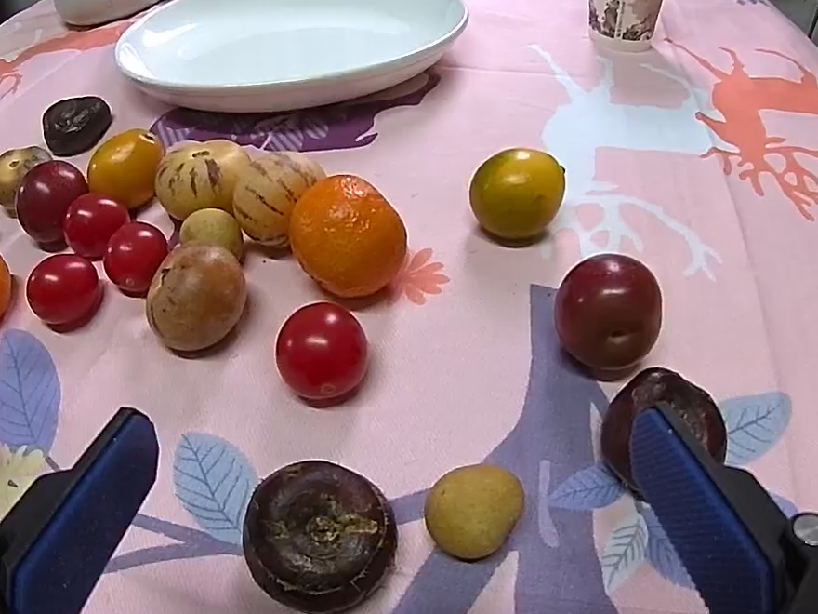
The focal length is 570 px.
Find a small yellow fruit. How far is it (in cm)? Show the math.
Pixel: (266, 196)
Opposite edges: (249, 235), (294, 153)
Size in the image = sqrt((294 - 249)^2 + (235 - 153)^2) = 94 px
Actual size ≈ 3.9 cm
Distance = focal length * actual size / size in the image = 570 * 3.9 / 94 = 23.6 cm
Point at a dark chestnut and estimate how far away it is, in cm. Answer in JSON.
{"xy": [318, 524], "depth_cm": 13.6}
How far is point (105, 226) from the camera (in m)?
0.233
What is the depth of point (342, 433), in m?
0.179
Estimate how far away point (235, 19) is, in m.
0.447
